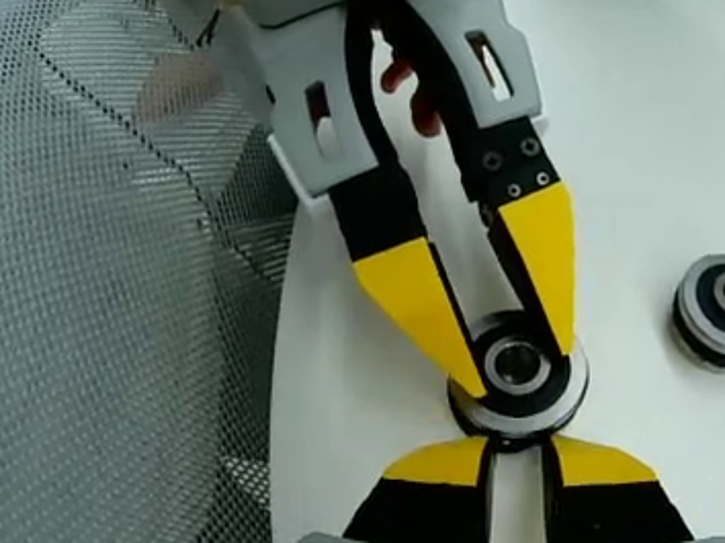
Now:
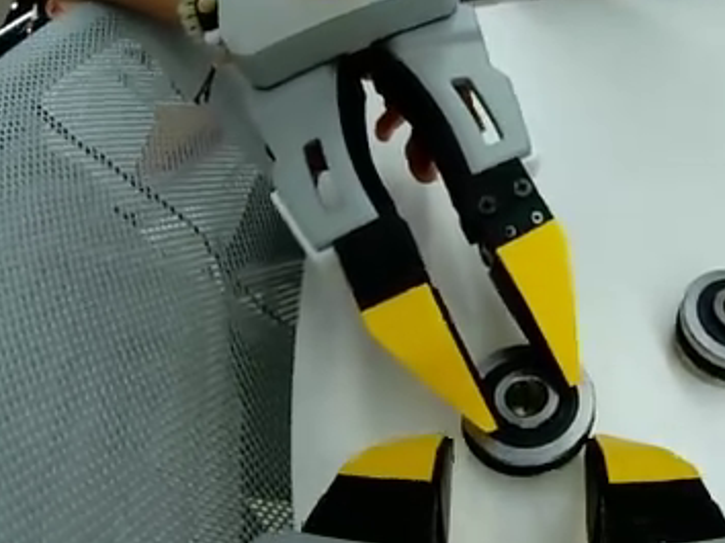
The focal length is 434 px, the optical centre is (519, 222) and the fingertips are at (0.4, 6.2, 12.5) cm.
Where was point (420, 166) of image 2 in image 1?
[424, 120]
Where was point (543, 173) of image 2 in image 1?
[549, 138]
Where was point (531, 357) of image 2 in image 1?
[525, 323]
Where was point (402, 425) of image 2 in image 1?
[387, 387]
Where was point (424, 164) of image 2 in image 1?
[429, 118]
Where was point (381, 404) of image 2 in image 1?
[367, 365]
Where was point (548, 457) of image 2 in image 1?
[535, 427]
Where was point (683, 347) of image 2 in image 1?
[678, 328]
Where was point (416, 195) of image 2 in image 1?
[418, 149]
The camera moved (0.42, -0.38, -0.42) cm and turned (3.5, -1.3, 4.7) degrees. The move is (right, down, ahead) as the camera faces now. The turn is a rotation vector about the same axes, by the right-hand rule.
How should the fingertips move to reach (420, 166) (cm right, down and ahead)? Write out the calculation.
Same point in image 1: (424, 120)
Lens distortion: too large to triangulate
Depth by eye: about 17.6 cm
Right of the camera = (x - centre x) * depth / focal length = (420 - 519) * 17.6 / 434 = -4.0 cm
Down from the camera = (y - centre y) * depth / focal length = (166 - 222) * 17.6 / 434 = -2.3 cm
From the fingertips = (right, down, depth) - fingertips = (-4.0, -2.3, 17.6) - (0.4, 6.2, 12.5) = (-4.4, -8.5, 5.1) cm
If I closed now, would that point be between the fingertips? no
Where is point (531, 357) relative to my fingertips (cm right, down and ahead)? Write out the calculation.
Same point in image 1: (525, 323)
Lens distortion: small
Without the rotation = (525, 323) rotated by (-3.5, 1.3, -4.7) degrees = (545, 350)
Disparity in x = 545 - 531 = 14 px
Pixels from centre = 545 - 519 = 26 px
Depth = (focal length * move right - pixels from centre * move ahead) / disparity = (434 * 0.42 - 26 * (-0.42)) / 14 = (182.28 - (-10.92)) / 14 = 193.2 / 14 = 13.8 cm
Right of the camera = (x - centre x) * depth / focal length = (531 - 519) * 13.8 / 434 = 0.4 cm
Down from the camera = (y - centre y) * depth / focal length = (357 - 222) * 13.8 / 434 = 4.3 cm
From the fingertips = (right, down, depth) - fingertips = (0.4, 4.3, 13.8) - (0.4, 6.2, 12.5) = (0.0, -1.9, 1.3) cm
If I closed now, would that point be between the fingertips? maybe
